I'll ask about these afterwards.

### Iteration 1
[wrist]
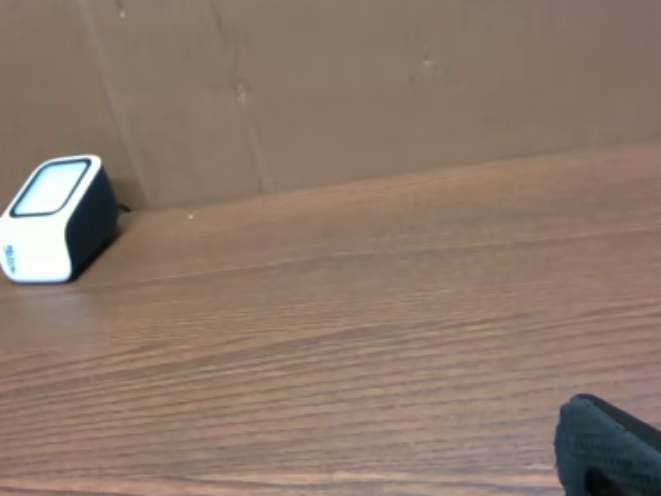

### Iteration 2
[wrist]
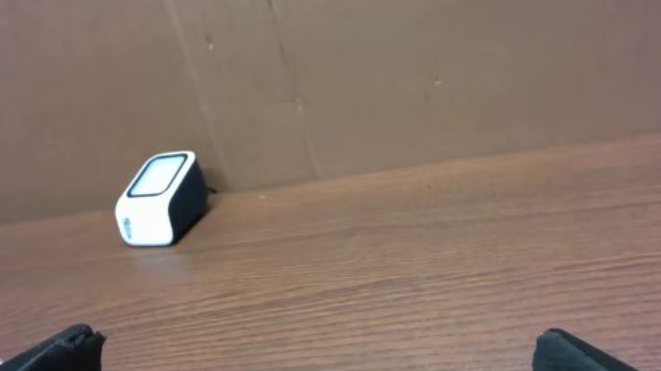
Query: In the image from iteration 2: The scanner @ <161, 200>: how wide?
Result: 14.4 centimetres
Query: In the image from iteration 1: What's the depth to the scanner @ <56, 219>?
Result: 55.5 centimetres
